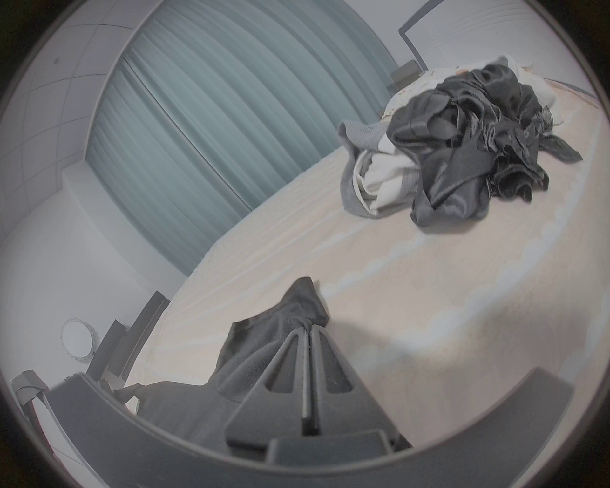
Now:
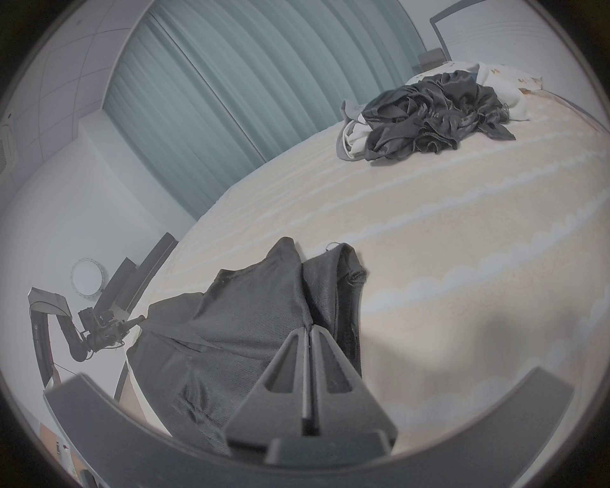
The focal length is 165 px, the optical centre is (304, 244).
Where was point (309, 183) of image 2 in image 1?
[310, 265]
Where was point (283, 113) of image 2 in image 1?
[263, 157]
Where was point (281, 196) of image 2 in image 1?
[268, 284]
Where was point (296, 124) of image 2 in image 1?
[278, 166]
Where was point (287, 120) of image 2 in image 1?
[268, 163]
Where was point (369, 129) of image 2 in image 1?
[408, 163]
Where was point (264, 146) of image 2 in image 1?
[247, 193]
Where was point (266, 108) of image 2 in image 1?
[245, 154]
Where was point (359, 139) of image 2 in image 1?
[388, 182]
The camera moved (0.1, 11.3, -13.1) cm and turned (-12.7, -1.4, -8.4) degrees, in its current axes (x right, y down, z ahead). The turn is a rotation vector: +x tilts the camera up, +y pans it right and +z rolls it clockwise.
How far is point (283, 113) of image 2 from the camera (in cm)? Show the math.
In image 1: (263, 157)
Lens distortion: too large to triangulate
Estimated depth ≈ 119.7 cm
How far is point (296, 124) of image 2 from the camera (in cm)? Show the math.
In image 1: (278, 166)
Lens distortion: too large to triangulate
Estimated depth ≈ 124.8 cm
